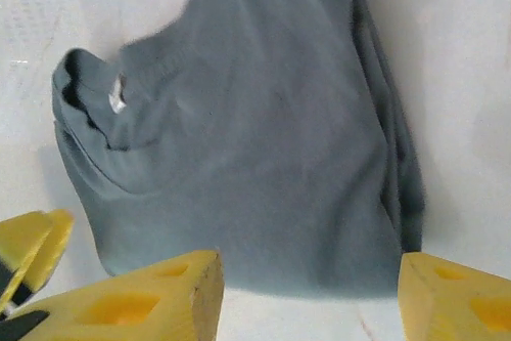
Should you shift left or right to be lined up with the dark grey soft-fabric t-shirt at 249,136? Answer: Left, I think.
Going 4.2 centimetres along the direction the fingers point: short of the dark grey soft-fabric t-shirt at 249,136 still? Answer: Yes.
